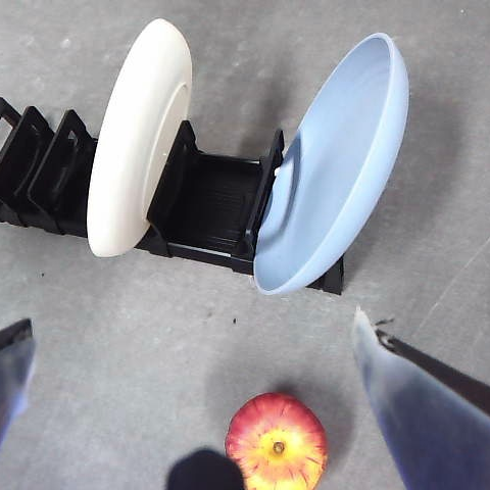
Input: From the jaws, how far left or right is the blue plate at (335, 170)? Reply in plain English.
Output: Best guess: 0.106m right.
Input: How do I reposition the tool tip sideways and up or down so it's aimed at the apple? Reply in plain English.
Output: You'd go 0.052m right and 0.162m down.
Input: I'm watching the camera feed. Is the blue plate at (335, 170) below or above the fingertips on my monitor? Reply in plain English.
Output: In the picture, the blue plate at (335, 170) is above the fingertips.
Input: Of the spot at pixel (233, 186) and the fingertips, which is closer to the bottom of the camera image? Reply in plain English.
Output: The fingertips are nearer the bottom of the camera image than the spot at pixel (233, 186).
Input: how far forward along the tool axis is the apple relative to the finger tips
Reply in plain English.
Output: About 0.124m along the axis.
